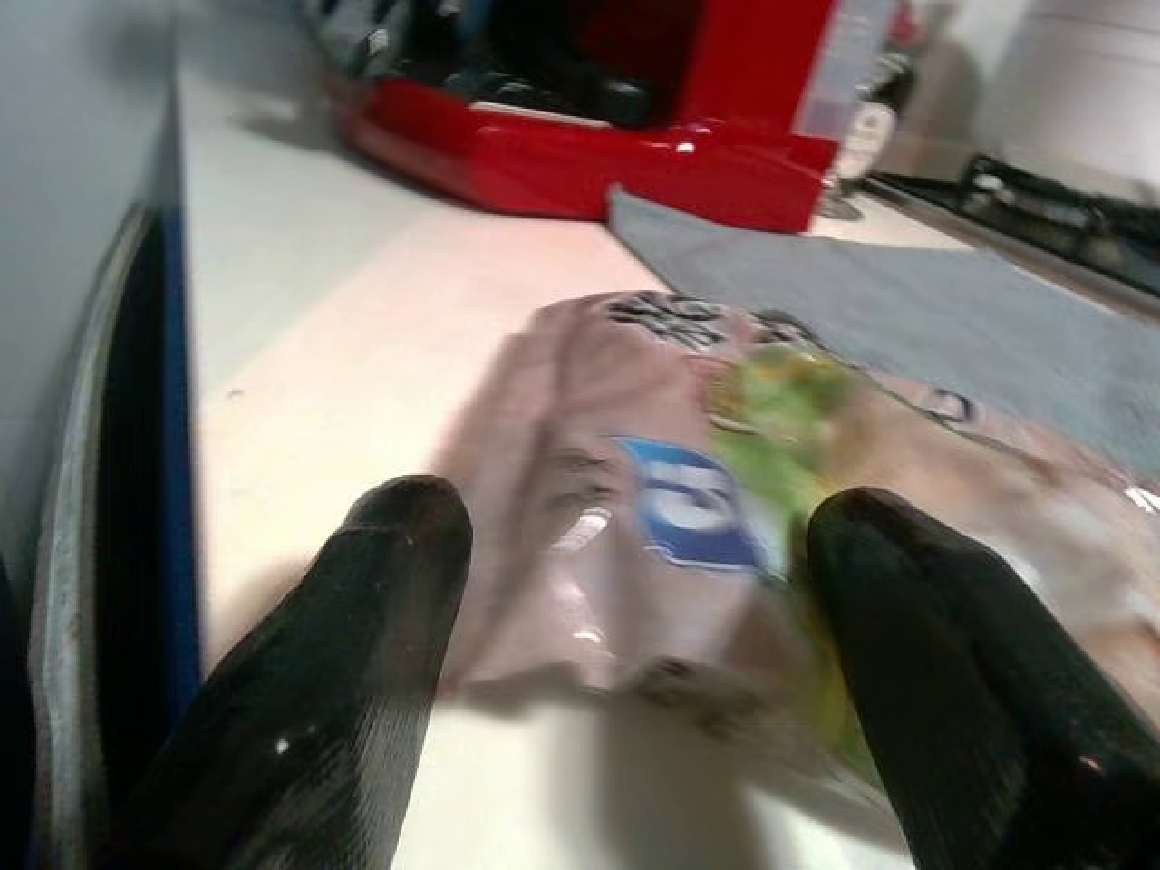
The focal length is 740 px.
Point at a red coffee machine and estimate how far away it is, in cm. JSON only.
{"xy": [747, 82], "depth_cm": 34.6}
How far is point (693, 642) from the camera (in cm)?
9.4
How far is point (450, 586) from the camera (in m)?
0.095
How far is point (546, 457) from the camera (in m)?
0.130
